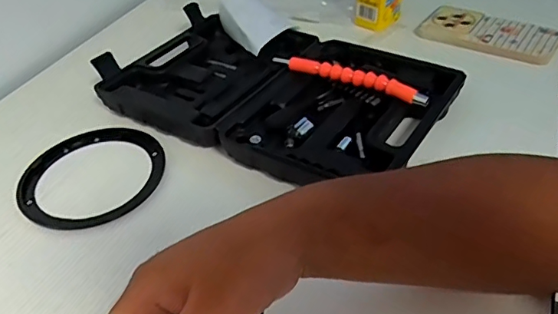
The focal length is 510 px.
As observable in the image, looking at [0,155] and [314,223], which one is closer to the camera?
[314,223]

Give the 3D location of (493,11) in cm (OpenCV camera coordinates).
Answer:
(37.8, -25.6, 88.5)

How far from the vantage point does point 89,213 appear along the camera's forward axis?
44.6cm

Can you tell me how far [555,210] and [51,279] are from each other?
357 millimetres

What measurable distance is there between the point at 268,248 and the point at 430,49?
1.648 ft

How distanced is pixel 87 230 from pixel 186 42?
1.021 ft

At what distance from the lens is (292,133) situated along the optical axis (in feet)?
1.586

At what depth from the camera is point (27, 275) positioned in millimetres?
396

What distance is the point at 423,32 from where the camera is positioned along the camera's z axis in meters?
0.646

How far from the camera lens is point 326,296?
33.3cm

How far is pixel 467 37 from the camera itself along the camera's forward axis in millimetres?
623

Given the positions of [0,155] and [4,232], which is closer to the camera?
[4,232]

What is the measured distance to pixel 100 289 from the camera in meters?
0.383

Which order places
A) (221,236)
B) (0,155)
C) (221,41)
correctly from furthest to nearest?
1. (221,41)
2. (0,155)
3. (221,236)

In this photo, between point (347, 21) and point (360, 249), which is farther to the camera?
point (347, 21)

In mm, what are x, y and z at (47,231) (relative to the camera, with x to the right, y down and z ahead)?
(-196, 63, 432)

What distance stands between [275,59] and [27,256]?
30.6cm

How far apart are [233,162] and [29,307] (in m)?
0.205

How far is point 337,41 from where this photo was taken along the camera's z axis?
1.931 ft

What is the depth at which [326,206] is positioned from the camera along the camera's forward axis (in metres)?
0.264

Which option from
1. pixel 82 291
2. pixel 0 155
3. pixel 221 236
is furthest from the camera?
pixel 0 155

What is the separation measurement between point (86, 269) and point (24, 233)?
0.242ft

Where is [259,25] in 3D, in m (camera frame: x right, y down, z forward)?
(-0.024, -0.160, 0.619)
